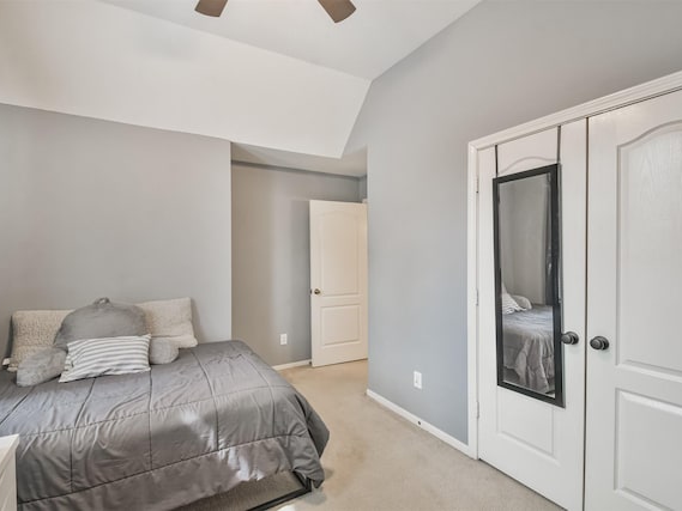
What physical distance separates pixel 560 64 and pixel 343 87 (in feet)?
5.80

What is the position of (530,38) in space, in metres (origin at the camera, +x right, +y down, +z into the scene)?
(1.04, -1.20, 1.92)

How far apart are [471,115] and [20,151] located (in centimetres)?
309

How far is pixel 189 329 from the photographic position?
267 cm

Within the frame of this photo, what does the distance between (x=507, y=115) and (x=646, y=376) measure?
1484 mm

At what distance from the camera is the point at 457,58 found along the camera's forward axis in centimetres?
232

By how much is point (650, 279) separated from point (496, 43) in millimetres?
1549

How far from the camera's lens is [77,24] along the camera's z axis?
2.05 m

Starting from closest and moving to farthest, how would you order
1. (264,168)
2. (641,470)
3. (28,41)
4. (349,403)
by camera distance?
1. (641,470)
2. (28,41)
3. (349,403)
4. (264,168)

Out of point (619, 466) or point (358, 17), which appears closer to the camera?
point (619, 466)

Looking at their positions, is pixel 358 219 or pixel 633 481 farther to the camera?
pixel 358 219

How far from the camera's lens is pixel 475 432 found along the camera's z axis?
7.15 ft

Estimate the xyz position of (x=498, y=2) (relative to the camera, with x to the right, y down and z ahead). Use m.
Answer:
(0.93, -1.51, 2.06)

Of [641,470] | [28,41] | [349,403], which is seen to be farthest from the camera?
[349,403]

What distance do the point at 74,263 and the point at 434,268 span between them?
2.66 metres

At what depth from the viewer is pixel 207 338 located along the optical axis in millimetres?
2916

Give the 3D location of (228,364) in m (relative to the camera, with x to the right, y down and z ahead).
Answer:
(-0.74, 0.71, 2.16)

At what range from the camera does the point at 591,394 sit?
1663mm

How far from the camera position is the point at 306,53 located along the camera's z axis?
2.62 meters

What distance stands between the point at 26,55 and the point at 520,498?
155 inches

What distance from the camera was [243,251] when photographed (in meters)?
3.63

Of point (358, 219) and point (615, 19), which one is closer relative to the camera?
point (615, 19)

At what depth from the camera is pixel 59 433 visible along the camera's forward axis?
137cm
